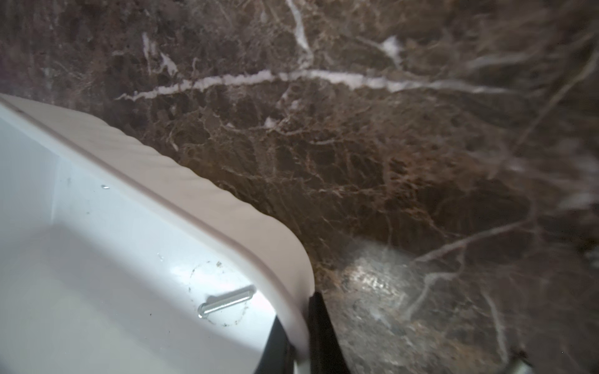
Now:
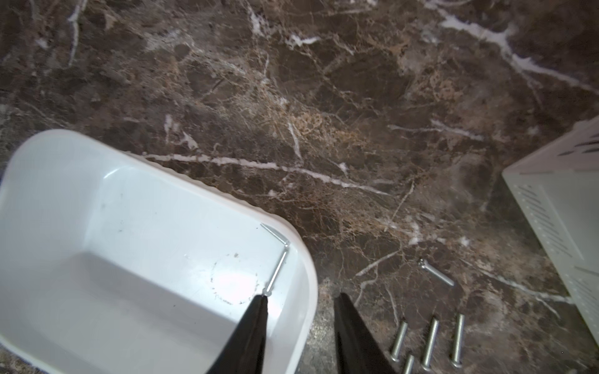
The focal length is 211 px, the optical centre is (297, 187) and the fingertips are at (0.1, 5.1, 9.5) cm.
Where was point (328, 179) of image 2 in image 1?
[360, 81]
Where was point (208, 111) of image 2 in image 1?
[178, 10]
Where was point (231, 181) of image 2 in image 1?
[218, 112]
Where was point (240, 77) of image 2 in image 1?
out of view
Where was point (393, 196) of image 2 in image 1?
[522, 94]
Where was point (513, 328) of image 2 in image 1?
out of view
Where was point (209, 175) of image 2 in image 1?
[195, 109]
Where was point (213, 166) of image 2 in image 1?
[196, 95]
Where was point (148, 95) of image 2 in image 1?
[123, 14]
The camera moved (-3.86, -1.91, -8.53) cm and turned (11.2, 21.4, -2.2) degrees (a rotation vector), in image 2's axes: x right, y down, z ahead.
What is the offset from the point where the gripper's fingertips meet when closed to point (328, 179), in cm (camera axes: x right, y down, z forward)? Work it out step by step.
In image 1: (360, 81)
Lens distortion: small
Without the rotation = (360, 81) rotated by (-11.2, -21.4, 2.2) degrees = (280, 133)
Disparity in x = 280 - 328 = -48 px
Pixels from centre = 280 - 297 = -17 px
Depth = (focal length · move right - pixels from centre · move ahead) / disparity = (211 · (-3.86) - (-17) · (-8.53)) / (-48) = (-814.46 - 145.01) / (-48) = -959.47 / (-48) = 20.0 cm
Right of the camera = (x - centre x) · depth / focal length = (328 - 297) · 20.0 / 211 = 2.9 cm
Down from the camera = (y - centre y) · depth / focal length = (179 - 187) · 20.0 / 211 = -0.8 cm
From the fingertips = (right, down, depth) - fingertips = (2.9, -0.8, 20.0) - (0.1, 5.1, 9.5) = (2.8, -5.9, 10.5) cm
If I closed now, would that point be between the fingertips? no
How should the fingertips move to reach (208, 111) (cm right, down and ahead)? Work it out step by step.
In image 1: (178, 10)
Lens distortion: small
Without the rotation = (178, 10) rotated by (-11.2, -21.4, 2.2) degrees = (82, 23)
Disparity in x = 82 - 208 = -126 px
Pixels from centre = 82 - 297 = -215 px
Depth = (focal length · move right - pixels from centre · move ahead) / disparity = (211 · (-3.86) - (-215) · (-8.53)) / (-126) = (-814.46 - 1833.95) / (-126) = -2648.41 / (-126) = 21.0 cm
Right of the camera ≈ -8.9 cm
Down from the camera ≈ -7.1 cm
From the fingertips = (right, down, depth) - fingertips = (-8.9, -7.1, 21.0) - (0.1, 5.1, 9.5) = (-9.0, -12.2, 11.5) cm
If I closed now, would that point be between the fingertips? no
